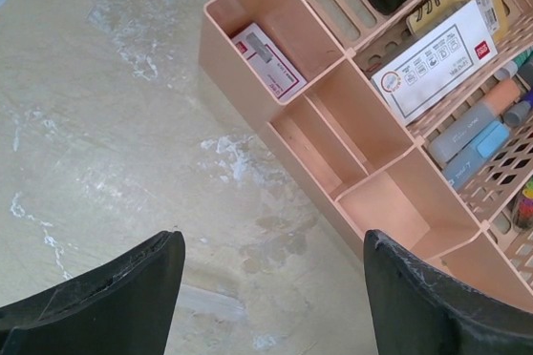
the peach organizer at (x=331, y=143) along-axis offset from the gripper tips:
6.0 in
the peach organizer at (x=331, y=143) left or right of hand:
Right
